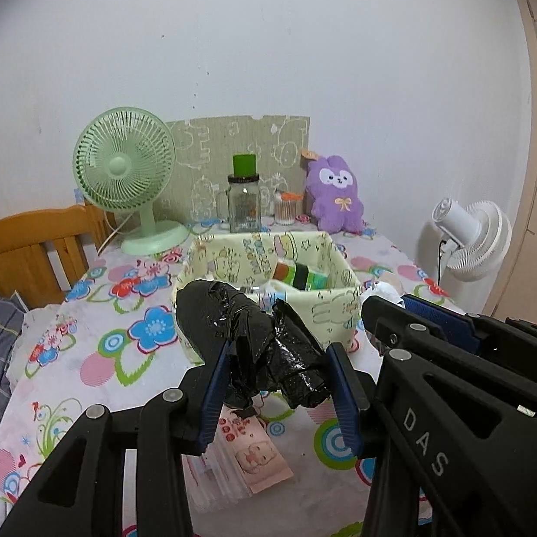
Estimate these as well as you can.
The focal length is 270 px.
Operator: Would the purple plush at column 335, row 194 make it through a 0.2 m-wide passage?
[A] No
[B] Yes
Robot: B
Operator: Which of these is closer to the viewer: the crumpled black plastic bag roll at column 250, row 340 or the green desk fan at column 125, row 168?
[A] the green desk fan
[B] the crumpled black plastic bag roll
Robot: B
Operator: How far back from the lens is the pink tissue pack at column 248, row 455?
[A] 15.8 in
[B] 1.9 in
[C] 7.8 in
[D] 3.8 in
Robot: C
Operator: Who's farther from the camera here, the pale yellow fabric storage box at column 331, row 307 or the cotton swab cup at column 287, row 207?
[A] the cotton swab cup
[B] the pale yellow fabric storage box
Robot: A
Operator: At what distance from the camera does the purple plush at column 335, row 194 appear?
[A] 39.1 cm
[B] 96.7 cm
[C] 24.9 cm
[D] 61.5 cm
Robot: D
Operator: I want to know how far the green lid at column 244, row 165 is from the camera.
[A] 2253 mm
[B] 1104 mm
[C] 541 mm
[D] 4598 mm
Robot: C
